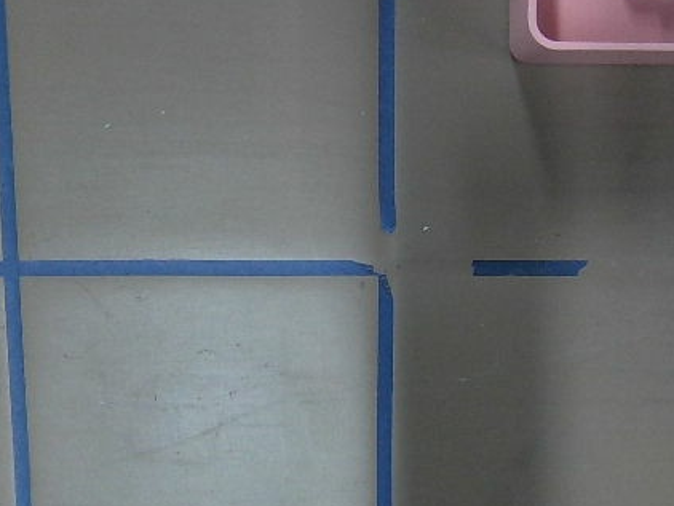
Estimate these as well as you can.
Looking through the camera, pixel (272,359) is about 488 mm away.
Measured in 3D, the distance from pixel (487,452) to pixel (203,401) is 192 mm.
The distance of pixel (626,355) from pixel (662,157) is about 131 mm.
Looking through the camera, pixel (487,452) is about 487 mm away.
The actual distance between pixel (272,359) and pixel (671,184) is close to 283 mm.
From where the picture was taken, pixel (662,157) is about 463 mm away.
